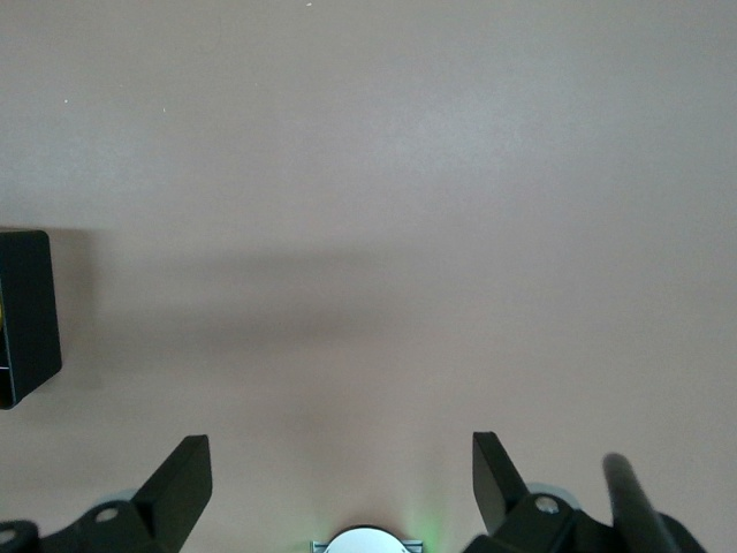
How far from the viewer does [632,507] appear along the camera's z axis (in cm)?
13.8

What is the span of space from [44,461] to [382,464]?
570 mm

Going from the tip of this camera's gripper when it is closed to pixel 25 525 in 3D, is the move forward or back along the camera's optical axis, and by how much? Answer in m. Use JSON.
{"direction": "back", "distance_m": 0.064}

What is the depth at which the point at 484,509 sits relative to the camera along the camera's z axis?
0.133m

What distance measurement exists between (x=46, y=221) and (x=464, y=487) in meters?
0.766

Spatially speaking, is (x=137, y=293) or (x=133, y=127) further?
(x=137, y=293)

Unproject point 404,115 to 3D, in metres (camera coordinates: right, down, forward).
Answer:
(0.045, -0.221, 0.606)

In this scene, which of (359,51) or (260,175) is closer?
(359,51)

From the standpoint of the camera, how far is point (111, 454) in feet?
2.413

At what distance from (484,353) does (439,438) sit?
15.7 cm

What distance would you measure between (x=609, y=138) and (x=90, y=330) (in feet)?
2.673

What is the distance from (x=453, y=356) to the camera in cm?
67.2

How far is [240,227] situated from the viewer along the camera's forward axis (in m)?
0.648

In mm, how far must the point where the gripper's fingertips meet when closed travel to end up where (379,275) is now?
493

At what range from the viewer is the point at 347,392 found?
69.3cm

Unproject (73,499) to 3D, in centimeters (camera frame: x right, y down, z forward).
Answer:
(-51.1, 37.9, 75.6)

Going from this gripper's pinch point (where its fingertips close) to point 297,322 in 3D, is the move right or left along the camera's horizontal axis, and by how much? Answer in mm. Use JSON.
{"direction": "left", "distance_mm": 100}

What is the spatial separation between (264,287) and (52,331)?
327mm

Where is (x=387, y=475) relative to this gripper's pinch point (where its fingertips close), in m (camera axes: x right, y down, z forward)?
(0.037, 0.259, 0.555)

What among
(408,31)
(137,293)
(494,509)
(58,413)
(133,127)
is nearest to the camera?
(494,509)

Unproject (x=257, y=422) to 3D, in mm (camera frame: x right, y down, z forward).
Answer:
(-182, 230, 710)

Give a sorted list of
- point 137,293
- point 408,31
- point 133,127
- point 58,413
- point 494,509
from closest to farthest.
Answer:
point 494,509 < point 408,31 < point 133,127 < point 137,293 < point 58,413

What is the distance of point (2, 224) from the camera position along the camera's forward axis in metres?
0.663

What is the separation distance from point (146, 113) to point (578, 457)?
826 mm

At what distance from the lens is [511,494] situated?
113 millimetres

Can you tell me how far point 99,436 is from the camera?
72.9 centimetres

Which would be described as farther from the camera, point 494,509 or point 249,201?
point 249,201
